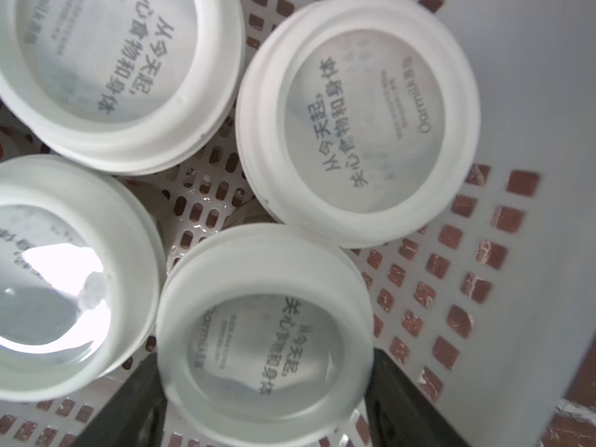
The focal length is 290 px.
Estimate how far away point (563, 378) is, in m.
0.073
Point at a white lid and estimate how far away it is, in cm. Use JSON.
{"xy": [357, 111], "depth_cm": 8.6}
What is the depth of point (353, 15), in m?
0.079
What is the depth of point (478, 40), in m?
0.088
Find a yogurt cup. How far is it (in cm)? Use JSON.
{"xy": [32, 265], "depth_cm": 9.3}
